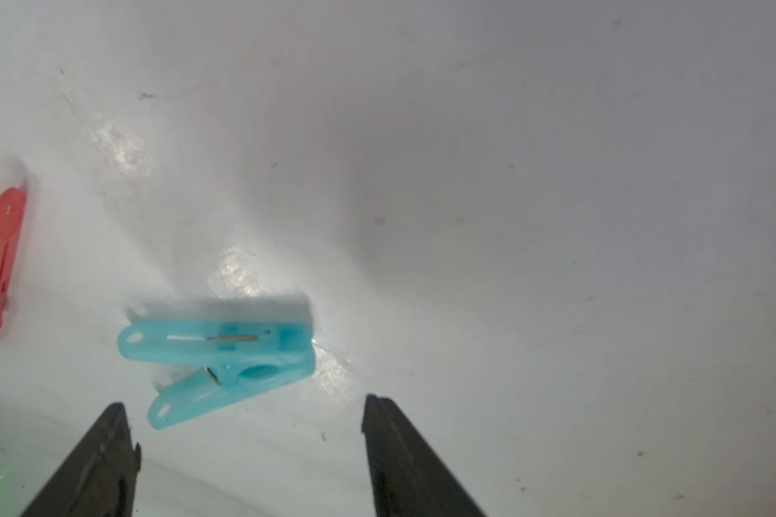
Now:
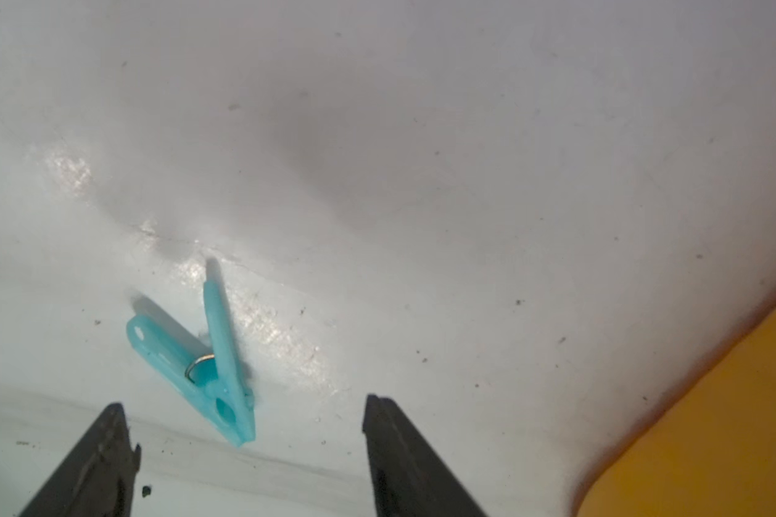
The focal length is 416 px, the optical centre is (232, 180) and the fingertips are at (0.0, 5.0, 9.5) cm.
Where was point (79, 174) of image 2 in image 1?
[202, 257]
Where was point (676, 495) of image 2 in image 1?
out of view
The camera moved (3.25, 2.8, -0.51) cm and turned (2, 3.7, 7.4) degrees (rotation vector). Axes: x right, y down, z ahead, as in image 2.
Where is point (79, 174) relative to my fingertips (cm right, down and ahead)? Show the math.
Same point in image 1: (202, 257)
Lens distortion: small
Without the rotation = (202, 257) rotated by (-2, -3.7, -7.4) degrees = (186, 278)
Parallax in x = 186 − 79 = 107 px
Pixels from centre = 186 − 232 = -46 px
Depth = (focal length × move right − pixels from centre × move ahead) ÷ parallax = (416 × 3.25 − (-46) × (-0.51)) ÷ 107 = (1352 − 23.46) ÷ 107 = 1328.54 ÷ 107 = 12.4 cm
Right of the camera = (x − centre x) × depth ÷ focal length = (79 − 232) × 12.4 ÷ 416 = -4.6 cm
Down from the camera = (y − centre y) × depth ÷ focal length = (174 − 180) × 12.4 ÷ 416 = -0.2 cm
Offset = (right, down, depth) − fingertips = (-4.6, -0.2, 12.4) − (0.0, 5.0, 9.5) = (-4.6, -5.2, 2.9) cm
Between the fingers? no
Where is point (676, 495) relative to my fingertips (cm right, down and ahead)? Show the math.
Same point in image 1: out of view, so can't triangulate
Depth ≈ 13.5 cm
Right of the camera ≈ 14.5 cm
Down from the camera ≈ 9.6 cm
Offset = (right, down, depth) − fingertips = (14.5, 9.6, 13.5) − (0.0, 5.0, 9.5) = (14.5, 4.6, 4.0) cm
Between the fingers? no
